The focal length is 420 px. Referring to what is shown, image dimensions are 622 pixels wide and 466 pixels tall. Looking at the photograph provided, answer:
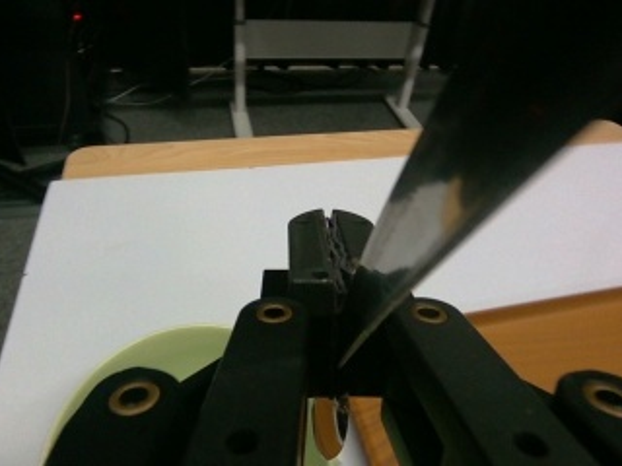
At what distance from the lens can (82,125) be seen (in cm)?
136.5

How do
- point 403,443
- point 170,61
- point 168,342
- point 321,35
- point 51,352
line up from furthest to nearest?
point 321,35 → point 170,61 → point 51,352 → point 168,342 → point 403,443

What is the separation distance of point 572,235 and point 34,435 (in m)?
0.466

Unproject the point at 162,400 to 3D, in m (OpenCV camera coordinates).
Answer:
(-0.020, 0.023, 0.056)

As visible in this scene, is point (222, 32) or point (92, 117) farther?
point (222, 32)

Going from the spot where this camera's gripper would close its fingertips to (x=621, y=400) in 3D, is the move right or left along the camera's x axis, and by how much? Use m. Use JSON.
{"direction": "right", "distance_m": 0.038}

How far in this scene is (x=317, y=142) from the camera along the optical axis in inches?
20.91

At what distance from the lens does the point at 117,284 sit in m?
0.313

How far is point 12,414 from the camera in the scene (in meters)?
0.236

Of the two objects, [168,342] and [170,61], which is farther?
[170,61]

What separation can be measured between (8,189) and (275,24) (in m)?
1.180

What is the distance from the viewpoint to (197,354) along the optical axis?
0.730 feet

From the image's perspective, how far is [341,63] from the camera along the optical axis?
2.180 m

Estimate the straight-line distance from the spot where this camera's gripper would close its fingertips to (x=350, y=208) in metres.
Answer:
0.304

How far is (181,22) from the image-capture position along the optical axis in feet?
5.057

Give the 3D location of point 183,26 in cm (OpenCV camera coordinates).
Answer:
(-48.1, -78.2, 155.2)

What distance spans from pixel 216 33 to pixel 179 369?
6.218ft

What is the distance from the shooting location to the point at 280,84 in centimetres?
200.1

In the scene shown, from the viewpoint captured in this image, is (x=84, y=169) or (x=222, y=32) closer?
(x=84, y=169)

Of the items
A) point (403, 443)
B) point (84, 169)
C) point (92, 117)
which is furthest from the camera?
point (92, 117)

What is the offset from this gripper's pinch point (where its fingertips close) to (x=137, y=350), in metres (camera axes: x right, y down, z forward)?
(-0.092, 0.053, 0.095)

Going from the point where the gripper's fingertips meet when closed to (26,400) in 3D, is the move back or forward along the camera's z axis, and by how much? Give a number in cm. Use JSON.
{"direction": "forward", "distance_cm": 12.9}

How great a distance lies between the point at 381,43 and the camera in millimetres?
1873

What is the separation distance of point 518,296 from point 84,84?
4.670ft

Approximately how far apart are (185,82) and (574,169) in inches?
60.70

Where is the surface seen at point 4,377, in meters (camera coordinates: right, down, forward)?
(-0.192, 0.091, 0.251)

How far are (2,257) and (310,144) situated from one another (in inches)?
39.05
